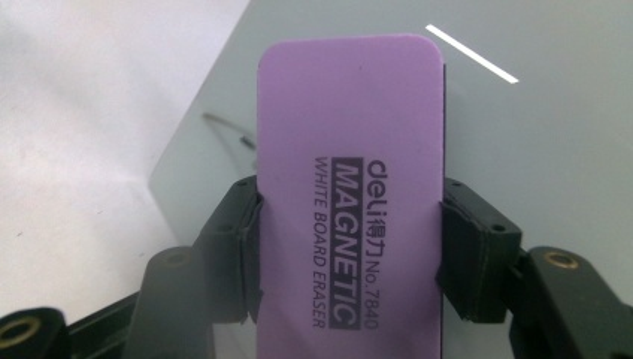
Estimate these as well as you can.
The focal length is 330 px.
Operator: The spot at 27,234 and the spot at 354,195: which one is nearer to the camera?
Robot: Closer: the spot at 354,195
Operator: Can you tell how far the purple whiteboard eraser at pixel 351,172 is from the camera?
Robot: Maybe 77 mm.
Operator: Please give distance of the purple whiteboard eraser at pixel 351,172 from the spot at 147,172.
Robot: About 168 mm apart.
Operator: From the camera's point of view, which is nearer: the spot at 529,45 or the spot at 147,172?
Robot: I'd say the spot at 529,45.
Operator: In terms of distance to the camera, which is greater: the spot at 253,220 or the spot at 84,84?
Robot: Farther: the spot at 84,84
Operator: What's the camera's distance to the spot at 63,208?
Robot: Roughly 169 mm from the viewpoint.
